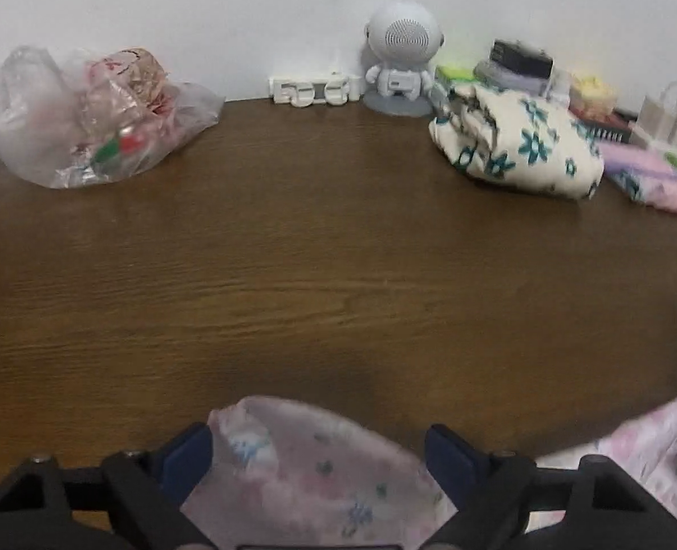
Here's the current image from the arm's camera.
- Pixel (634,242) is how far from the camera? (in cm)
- 30.7cm.
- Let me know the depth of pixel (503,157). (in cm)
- 29.6cm.
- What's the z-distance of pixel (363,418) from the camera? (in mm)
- 188mm.
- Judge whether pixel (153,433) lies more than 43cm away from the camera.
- No.
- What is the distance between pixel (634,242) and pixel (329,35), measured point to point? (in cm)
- 38.6cm.
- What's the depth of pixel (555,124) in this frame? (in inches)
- 12.6in.
